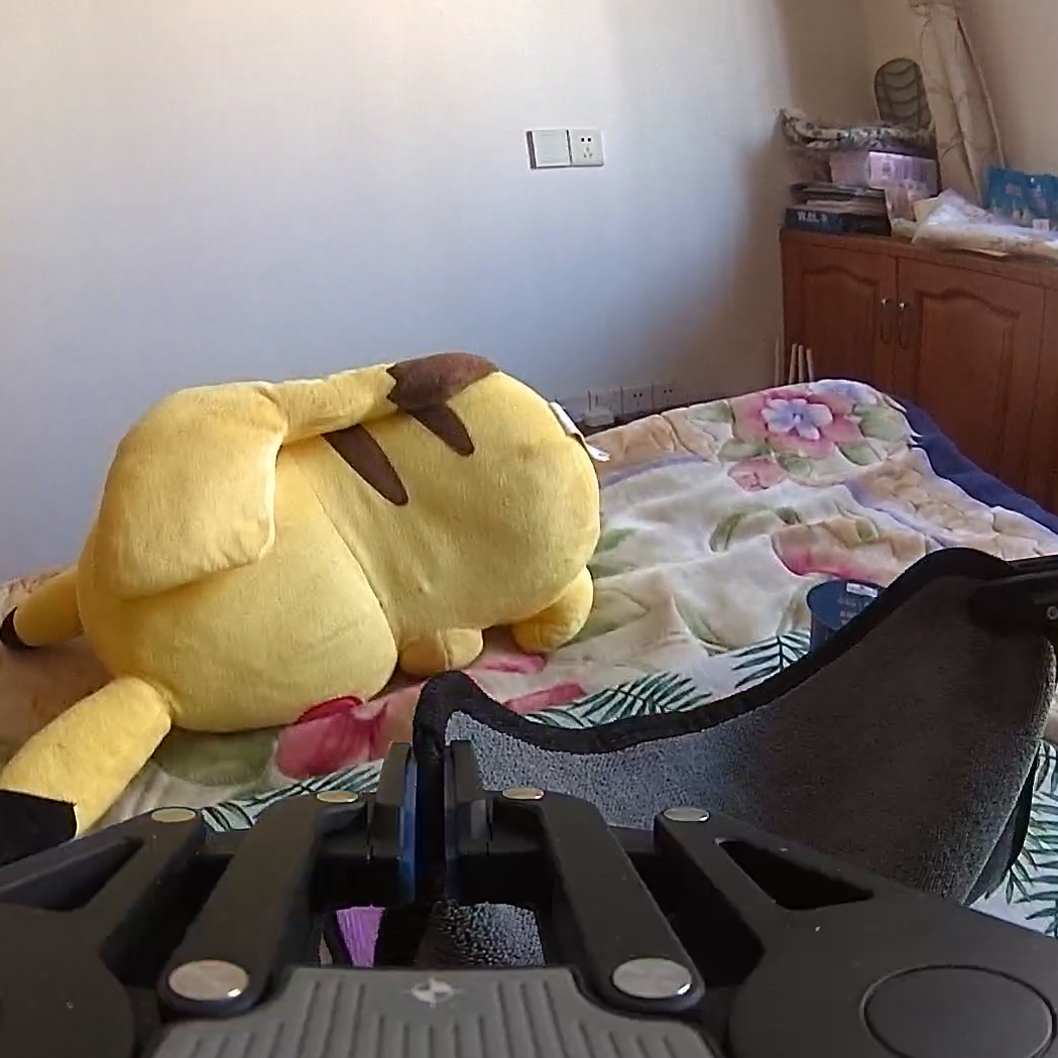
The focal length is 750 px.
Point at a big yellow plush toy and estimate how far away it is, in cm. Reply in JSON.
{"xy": [285, 545], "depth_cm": 46.8}
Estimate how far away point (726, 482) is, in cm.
75.9
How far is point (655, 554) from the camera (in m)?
0.652
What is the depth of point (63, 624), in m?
0.571
